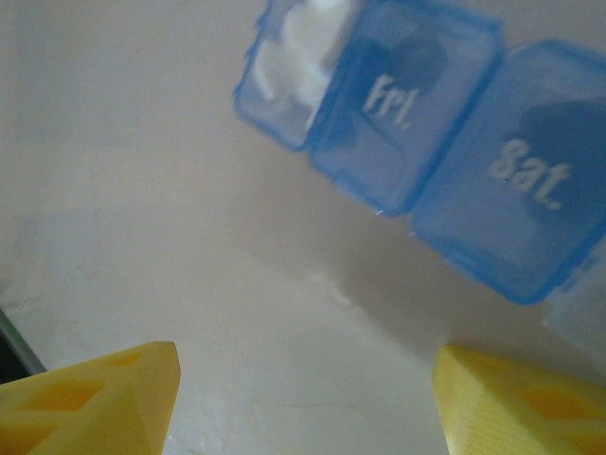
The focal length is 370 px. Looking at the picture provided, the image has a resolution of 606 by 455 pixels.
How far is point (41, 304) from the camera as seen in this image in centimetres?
25.7

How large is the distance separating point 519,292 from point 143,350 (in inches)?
3.35

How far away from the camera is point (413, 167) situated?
8.6 cm

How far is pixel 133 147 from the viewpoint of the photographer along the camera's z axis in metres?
0.17

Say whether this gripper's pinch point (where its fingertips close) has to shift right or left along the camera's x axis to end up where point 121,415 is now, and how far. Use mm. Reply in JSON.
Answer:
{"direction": "left", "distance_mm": 34}

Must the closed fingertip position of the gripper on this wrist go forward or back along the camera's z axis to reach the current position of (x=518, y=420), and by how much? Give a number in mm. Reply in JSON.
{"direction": "back", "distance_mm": 34}

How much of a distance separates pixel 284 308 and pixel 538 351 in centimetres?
7.3

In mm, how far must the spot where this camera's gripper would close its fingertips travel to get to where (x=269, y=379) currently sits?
47

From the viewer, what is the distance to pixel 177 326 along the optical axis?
0.534 feet

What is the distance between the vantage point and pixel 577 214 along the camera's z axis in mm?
71

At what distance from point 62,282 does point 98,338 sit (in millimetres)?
48

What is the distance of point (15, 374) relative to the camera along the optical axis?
0.29m

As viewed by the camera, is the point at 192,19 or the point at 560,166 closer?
the point at 560,166

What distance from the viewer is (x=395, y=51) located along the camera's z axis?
0.264 feet

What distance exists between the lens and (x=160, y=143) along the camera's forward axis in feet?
0.50

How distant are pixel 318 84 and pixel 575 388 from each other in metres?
0.08

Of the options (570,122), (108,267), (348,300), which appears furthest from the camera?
(108,267)

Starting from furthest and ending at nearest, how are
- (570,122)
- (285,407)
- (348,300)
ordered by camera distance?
1. (285,407)
2. (348,300)
3. (570,122)

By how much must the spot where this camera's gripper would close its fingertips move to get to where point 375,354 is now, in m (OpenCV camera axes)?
(0.020, 0.003, 0.013)

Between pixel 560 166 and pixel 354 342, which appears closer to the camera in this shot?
pixel 560 166

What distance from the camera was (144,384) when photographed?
76 mm

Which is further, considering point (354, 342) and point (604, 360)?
point (354, 342)

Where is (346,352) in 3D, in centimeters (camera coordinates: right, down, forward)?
(1.4, 3.8, 11.3)

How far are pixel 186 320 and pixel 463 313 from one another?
11.4 centimetres

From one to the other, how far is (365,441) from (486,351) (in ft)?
0.16

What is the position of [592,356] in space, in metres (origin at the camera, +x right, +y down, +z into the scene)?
(0.061, 0.027, 0.077)

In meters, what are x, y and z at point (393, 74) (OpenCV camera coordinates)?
(0.020, -0.034, 0.081)
